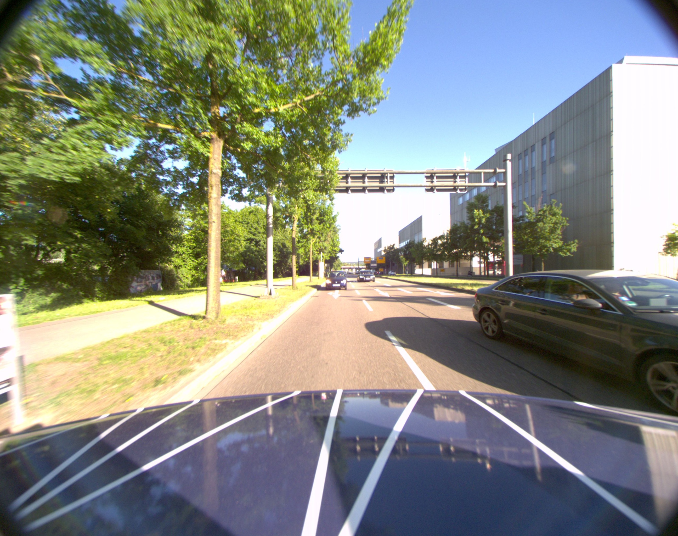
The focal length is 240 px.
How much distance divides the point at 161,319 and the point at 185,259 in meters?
18.1

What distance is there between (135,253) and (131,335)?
13.5m

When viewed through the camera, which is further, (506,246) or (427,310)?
(506,246)

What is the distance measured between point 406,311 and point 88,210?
47.3 feet

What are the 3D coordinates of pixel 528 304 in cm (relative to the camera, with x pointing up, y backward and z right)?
(-69, -490, 387)

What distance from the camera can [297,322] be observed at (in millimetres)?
7727

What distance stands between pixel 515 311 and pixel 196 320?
823 centimetres

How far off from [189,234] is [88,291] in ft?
40.0

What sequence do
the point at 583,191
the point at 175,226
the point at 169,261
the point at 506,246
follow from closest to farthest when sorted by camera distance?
the point at 506,246
the point at 175,226
the point at 169,261
the point at 583,191

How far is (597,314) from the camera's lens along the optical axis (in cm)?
352

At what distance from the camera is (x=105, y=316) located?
25.9ft

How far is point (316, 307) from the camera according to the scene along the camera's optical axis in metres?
10.8

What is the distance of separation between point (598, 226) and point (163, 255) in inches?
1693

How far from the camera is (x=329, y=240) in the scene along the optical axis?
38262mm

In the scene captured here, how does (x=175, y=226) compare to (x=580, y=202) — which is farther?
(x=580, y=202)

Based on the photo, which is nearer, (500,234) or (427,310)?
(427,310)

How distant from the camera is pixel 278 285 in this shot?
22.8m

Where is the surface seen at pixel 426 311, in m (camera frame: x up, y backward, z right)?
(-1.53, -8.96, 3.23)

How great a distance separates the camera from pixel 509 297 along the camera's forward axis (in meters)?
4.85

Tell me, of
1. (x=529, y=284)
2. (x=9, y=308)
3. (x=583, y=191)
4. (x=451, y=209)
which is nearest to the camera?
(x=529, y=284)

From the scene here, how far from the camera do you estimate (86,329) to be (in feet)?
20.7

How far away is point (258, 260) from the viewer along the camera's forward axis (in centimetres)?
3473

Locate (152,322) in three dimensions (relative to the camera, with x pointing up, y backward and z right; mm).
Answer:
(-1571, -7176, -5650)
